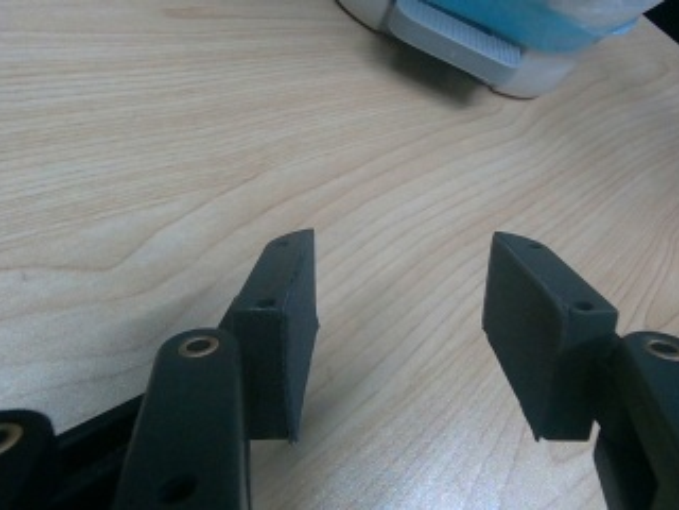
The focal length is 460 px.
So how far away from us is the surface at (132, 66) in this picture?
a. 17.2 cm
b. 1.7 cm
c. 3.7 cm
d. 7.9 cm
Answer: a
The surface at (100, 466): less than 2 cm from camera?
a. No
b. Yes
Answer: a
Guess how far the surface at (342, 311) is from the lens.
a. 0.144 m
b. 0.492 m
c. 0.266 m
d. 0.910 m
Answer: a
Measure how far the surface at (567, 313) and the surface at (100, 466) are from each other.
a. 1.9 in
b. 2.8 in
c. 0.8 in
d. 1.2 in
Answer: b
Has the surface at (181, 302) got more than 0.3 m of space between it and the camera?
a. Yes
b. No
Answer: b
